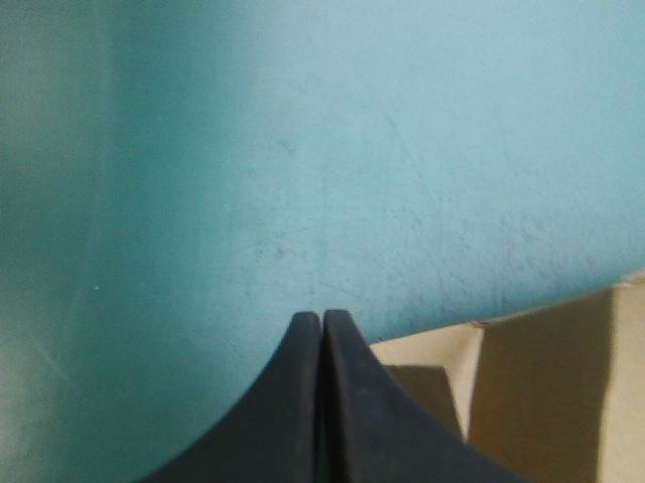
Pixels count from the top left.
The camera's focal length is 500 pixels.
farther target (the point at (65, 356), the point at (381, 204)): point at (381, 204)
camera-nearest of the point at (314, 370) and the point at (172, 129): point at (314, 370)
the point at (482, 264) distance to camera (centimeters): 37.6
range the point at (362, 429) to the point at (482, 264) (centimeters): 32.7
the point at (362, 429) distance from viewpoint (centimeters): 7.0
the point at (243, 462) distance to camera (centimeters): 6.2
